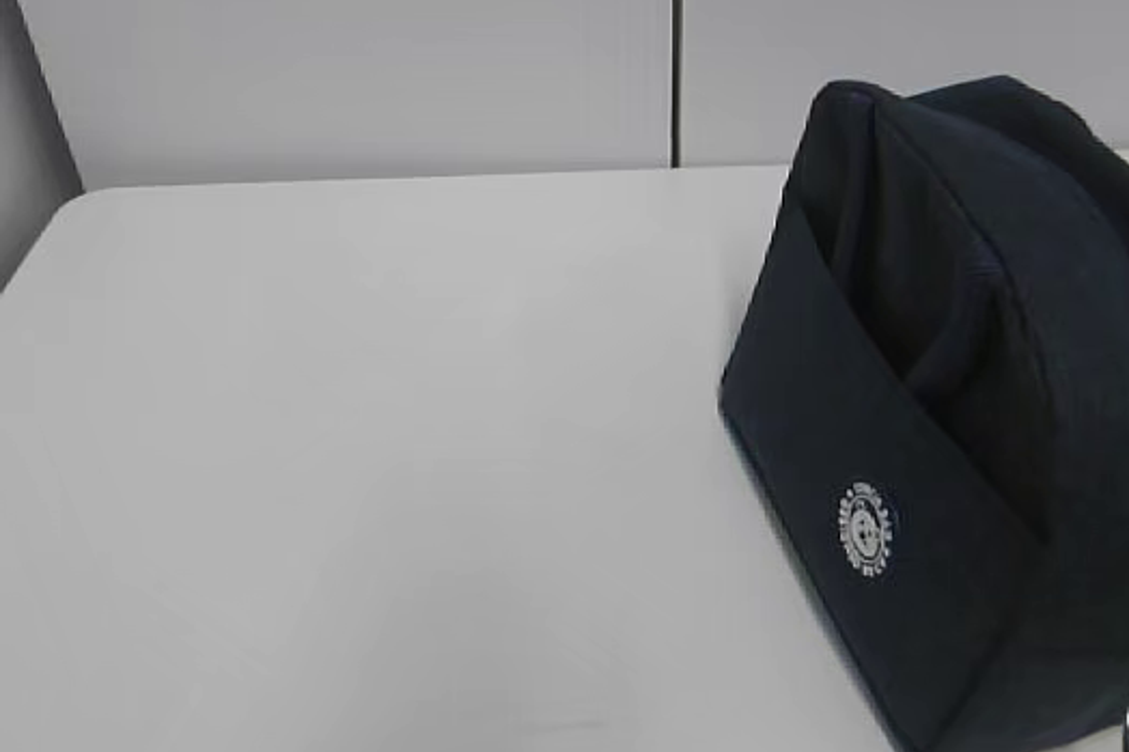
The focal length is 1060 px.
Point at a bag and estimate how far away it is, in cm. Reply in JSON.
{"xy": [1007, 391], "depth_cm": 33.8}
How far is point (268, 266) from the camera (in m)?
0.614
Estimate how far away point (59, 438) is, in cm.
50.6
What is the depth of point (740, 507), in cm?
48.8
